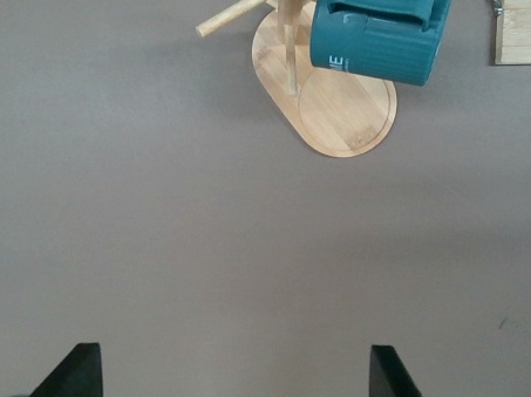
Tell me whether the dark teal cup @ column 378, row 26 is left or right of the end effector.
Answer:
right
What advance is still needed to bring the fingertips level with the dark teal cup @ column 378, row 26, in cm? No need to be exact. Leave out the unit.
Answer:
19
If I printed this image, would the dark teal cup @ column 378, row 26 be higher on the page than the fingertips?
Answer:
yes
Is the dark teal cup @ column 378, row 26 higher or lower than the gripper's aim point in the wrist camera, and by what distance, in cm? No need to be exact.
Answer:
up by 18
